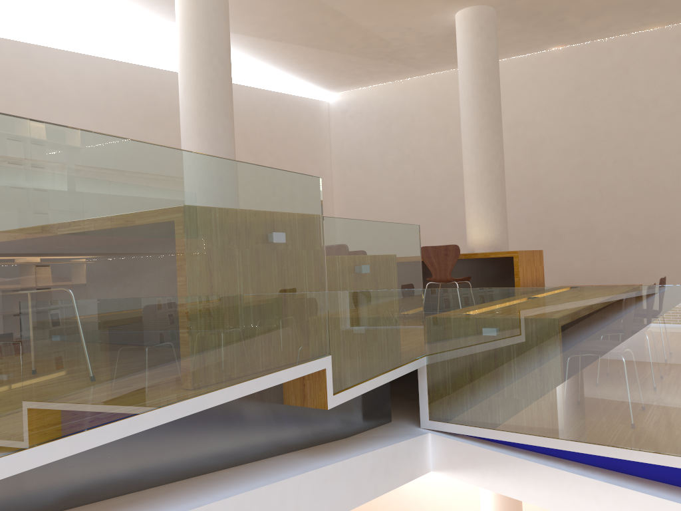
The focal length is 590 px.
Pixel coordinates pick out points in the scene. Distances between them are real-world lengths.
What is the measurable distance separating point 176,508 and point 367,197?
7.38 meters

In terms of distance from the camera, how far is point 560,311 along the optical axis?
2968 millimetres

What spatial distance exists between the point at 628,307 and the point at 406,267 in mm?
1125

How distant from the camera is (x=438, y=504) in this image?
830cm

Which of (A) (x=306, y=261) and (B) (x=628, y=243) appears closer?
(A) (x=306, y=261)

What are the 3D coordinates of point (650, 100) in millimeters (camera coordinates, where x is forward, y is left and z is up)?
(6754, -3545, 1778)

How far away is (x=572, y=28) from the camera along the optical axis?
672cm

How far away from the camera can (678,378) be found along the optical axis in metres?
2.65

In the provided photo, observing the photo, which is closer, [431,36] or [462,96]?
[462,96]

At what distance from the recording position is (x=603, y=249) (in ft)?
23.1

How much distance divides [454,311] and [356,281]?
821mm

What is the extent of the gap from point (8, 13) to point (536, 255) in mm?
5298

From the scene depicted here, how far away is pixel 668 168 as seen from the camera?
666 cm

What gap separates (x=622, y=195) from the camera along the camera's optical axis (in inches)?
273

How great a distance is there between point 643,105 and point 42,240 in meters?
7.04

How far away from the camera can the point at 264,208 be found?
2.18 meters

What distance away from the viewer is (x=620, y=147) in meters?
6.93

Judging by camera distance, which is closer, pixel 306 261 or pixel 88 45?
pixel 306 261

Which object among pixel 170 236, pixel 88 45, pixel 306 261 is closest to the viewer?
pixel 170 236

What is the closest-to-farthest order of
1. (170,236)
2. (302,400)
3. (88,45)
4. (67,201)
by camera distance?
1. (67,201)
2. (170,236)
3. (302,400)
4. (88,45)

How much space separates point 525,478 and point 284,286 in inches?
68.8

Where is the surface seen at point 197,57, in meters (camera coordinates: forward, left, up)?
(4.60, 1.12, 1.54)

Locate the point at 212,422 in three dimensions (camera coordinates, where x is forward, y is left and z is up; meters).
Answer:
(2.22, 0.48, -0.63)
